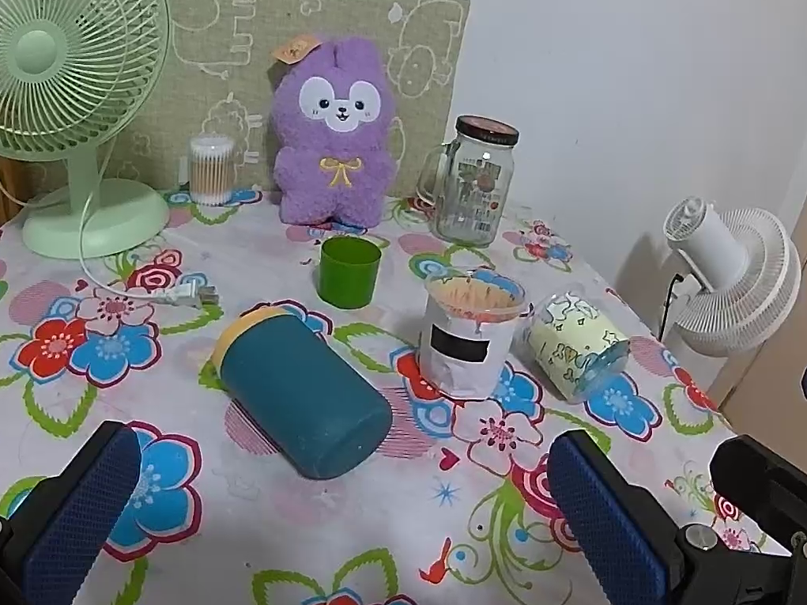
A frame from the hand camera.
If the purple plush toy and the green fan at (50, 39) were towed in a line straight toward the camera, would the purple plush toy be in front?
no
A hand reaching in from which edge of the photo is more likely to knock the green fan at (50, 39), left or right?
left
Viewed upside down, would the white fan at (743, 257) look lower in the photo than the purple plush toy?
no
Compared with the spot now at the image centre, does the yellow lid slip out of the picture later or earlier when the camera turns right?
earlier
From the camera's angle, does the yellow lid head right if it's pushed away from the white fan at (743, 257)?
no
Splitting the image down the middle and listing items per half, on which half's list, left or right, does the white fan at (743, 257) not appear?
left
